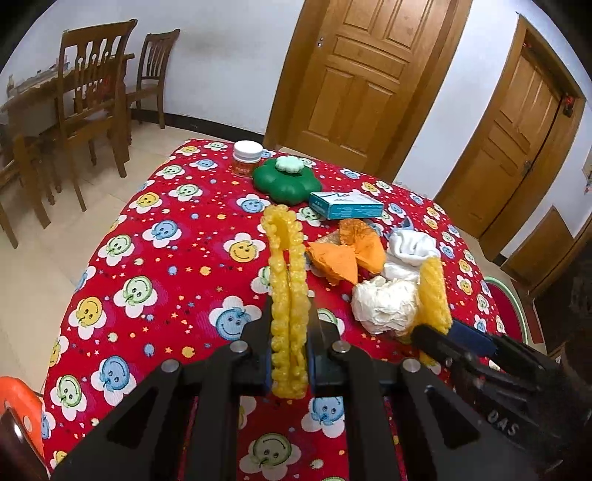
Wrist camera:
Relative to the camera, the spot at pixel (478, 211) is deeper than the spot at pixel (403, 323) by 1408 millimeters.
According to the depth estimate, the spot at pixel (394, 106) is 1284 millimeters from the camera.
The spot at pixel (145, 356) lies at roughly 124 millimeters from the camera.
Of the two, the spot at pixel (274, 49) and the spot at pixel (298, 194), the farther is the spot at pixel (274, 49).
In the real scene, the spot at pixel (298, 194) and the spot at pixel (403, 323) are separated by 194 millimeters, point to point.
